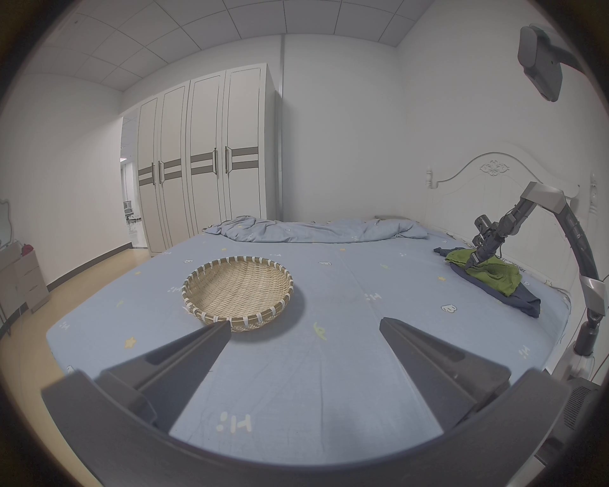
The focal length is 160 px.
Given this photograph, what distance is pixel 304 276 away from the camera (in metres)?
0.564

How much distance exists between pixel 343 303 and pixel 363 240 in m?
0.599

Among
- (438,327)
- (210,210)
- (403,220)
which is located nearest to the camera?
(438,327)

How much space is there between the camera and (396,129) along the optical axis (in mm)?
1573

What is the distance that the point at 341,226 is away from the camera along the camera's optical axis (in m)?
1.053

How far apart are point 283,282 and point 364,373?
0.295 metres

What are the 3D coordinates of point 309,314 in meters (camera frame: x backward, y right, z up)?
(-0.383, 0.012, -0.176)

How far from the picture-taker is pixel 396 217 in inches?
72.57

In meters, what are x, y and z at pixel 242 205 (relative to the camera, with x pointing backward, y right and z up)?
(-1.413, -0.563, 0.338)

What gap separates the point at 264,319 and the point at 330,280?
298 millimetres

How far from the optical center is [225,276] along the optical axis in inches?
19.22

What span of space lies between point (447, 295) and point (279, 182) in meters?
1.805

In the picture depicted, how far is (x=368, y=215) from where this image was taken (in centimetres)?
193.1

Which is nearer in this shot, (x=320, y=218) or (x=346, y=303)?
(x=346, y=303)

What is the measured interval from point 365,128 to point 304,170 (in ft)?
2.870

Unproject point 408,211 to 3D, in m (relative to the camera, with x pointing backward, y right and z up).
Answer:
(-1.753, 1.234, 0.380)

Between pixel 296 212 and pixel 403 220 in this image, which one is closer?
pixel 403 220

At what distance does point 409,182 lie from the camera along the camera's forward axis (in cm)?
176.2

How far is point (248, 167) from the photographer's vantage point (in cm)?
130.5

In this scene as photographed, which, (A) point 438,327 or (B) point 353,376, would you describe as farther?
(A) point 438,327

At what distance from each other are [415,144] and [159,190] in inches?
111.03

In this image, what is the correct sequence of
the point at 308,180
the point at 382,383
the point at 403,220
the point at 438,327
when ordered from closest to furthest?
the point at 382,383
the point at 438,327
the point at 403,220
the point at 308,180

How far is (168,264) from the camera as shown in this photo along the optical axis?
62.0 cm
